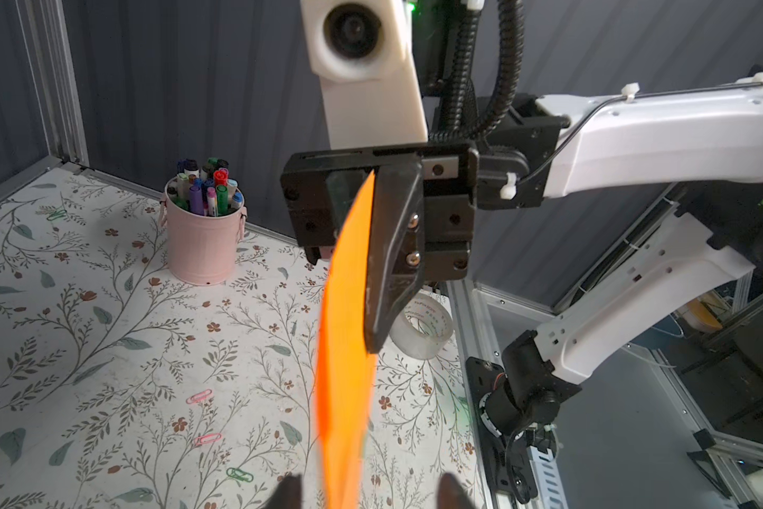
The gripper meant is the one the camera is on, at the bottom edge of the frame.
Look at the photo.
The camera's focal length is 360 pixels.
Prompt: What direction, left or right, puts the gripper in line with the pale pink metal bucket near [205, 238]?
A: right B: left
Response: B

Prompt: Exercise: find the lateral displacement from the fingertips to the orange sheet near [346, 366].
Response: Left 0.2 inches.

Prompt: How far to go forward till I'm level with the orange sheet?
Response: 0.7 inches.

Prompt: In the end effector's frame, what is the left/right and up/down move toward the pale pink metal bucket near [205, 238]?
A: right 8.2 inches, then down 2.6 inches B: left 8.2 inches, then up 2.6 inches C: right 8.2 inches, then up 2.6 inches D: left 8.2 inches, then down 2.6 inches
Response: D

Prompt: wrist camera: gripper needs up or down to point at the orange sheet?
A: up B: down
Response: A

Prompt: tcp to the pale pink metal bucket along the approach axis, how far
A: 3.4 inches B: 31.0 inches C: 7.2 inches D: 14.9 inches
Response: D

